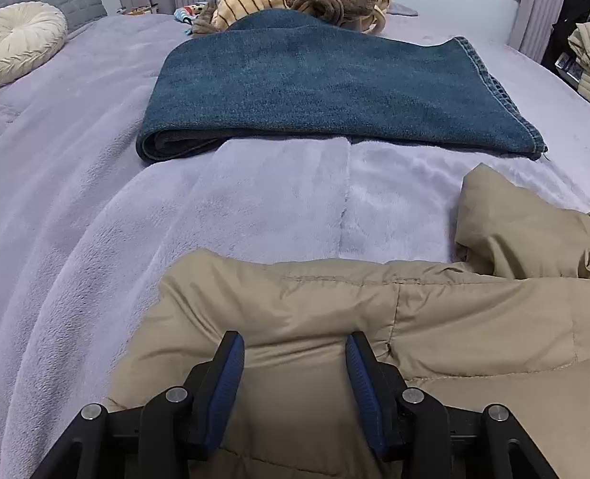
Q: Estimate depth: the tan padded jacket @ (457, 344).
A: 4.4 inches.
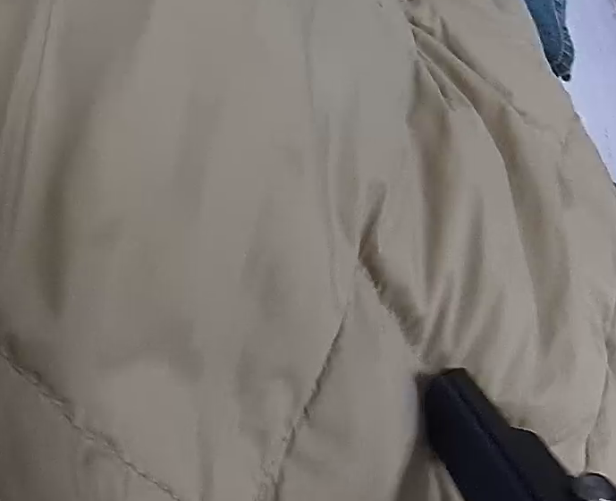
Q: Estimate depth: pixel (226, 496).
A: 3.1 inches.
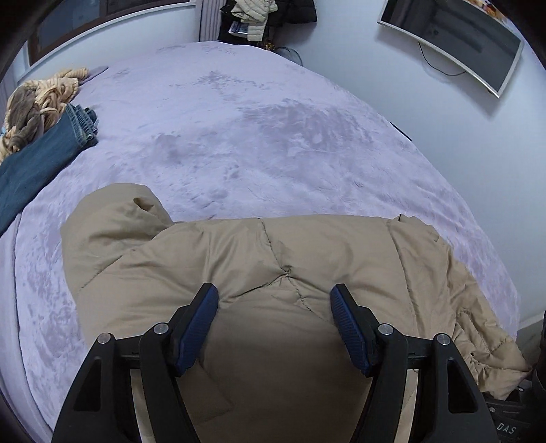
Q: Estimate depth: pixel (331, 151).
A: 15.0 inches.
